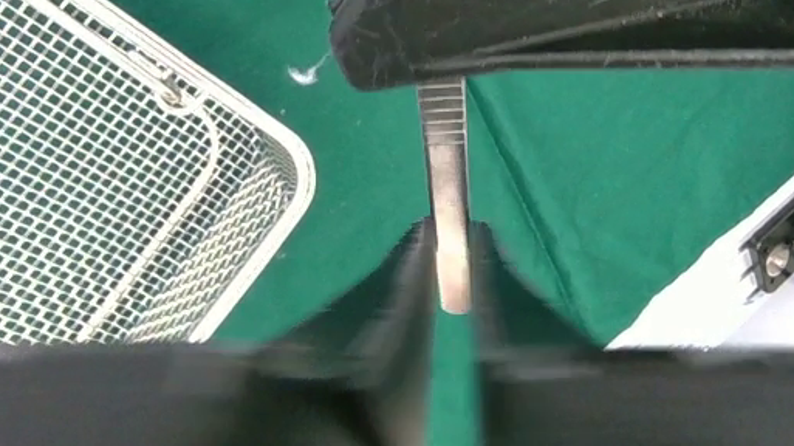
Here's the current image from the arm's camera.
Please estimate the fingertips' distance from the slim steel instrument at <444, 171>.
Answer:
31 mm
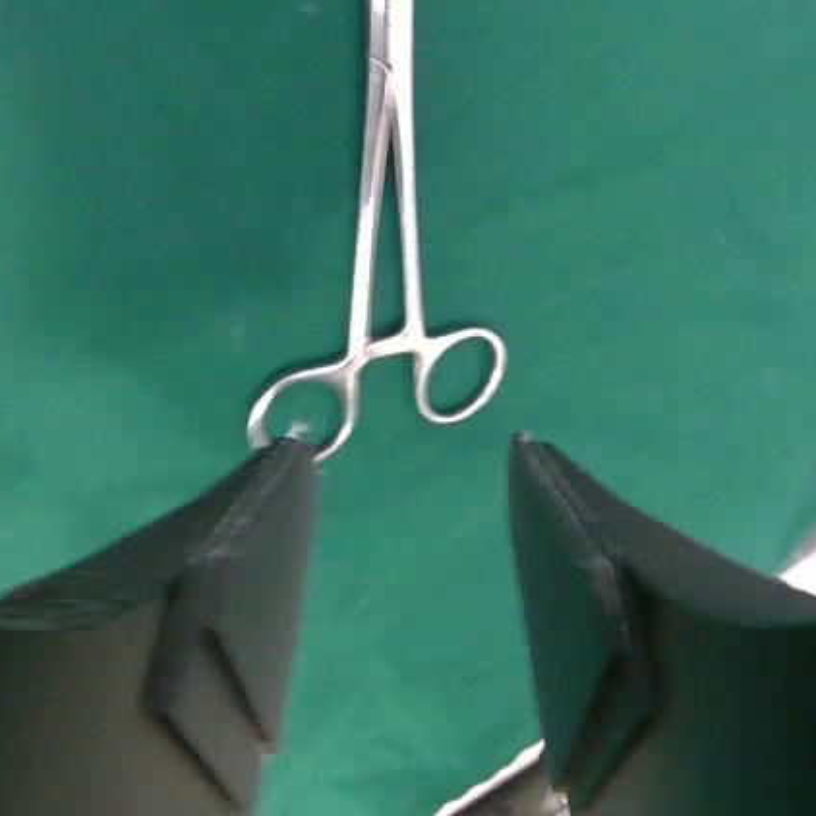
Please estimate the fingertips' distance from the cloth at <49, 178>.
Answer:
81 mm
